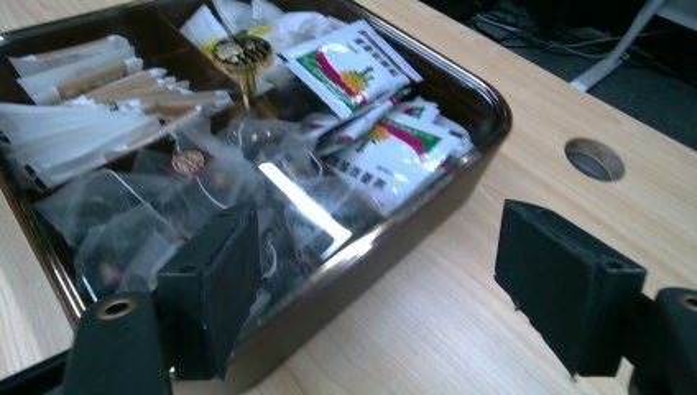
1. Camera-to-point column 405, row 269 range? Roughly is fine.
Estimated at 22 cm.
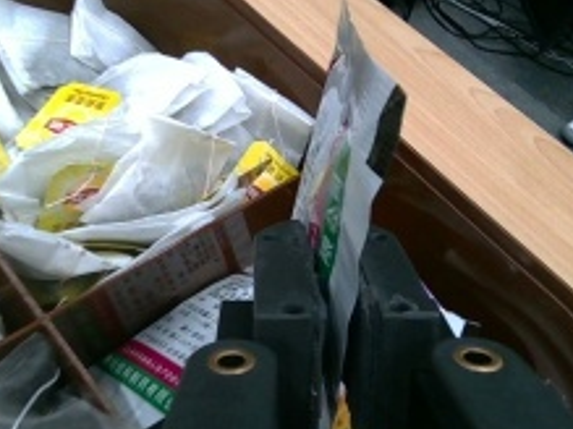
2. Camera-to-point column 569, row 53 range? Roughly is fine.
Estimated at 174 cm.
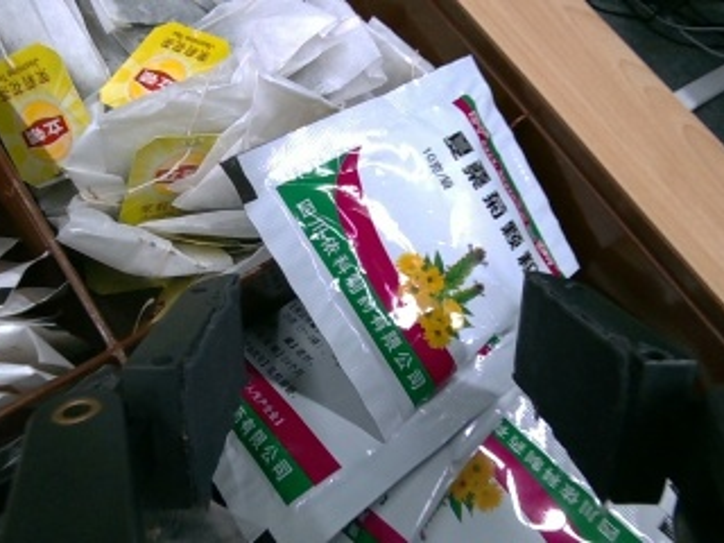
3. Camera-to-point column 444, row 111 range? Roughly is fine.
Estimated at 13 cm.
